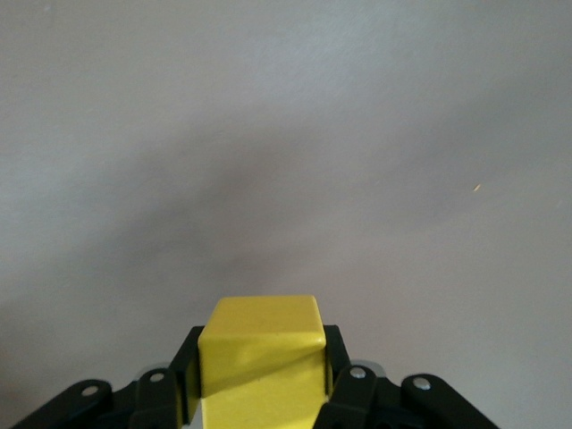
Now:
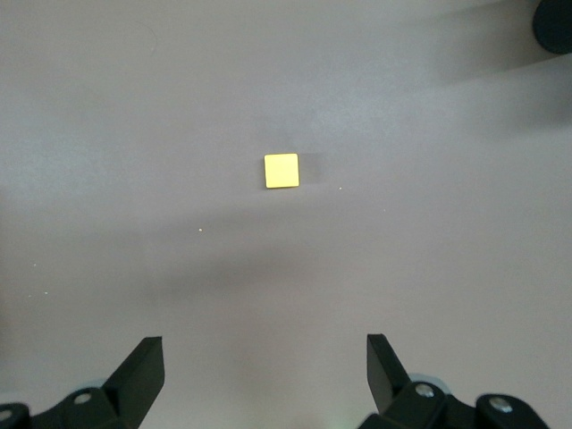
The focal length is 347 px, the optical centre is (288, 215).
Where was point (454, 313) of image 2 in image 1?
out of view
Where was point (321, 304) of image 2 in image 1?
[464, 372]
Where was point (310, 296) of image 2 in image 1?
[446, 365]
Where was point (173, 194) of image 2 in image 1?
[181, 276]
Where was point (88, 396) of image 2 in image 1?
on the gripper
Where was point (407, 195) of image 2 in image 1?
out of view
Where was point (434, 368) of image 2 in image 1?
out of view
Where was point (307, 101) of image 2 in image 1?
[391, 40]
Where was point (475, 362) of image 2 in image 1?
out of view
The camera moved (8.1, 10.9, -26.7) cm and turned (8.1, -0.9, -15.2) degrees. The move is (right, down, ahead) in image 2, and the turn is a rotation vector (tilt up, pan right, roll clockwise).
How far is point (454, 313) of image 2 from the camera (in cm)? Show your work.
Same point in image 1: out of view, so can't triangulate
Depth ~ 59.7 cm
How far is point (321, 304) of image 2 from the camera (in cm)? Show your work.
Same point in image 1: (464, 372)
Lens distortion: small
Corrected for the turn = (464, 372) rotated by (-8.1, 0.9, 15.2) degrees = (428, 484)
Shift in y = 484 - 304 = 180 px
Pixels from centre = 484 - 215 = 269 px
Depth = (focal length * move down - pixels from centre * move ahead) / shift = (347 * 10.9 - 269 * (-26.7)) / 180 = (3782.3 - (-7182.3)) / 180 = 10964.6 / 180 = 60.9 cm
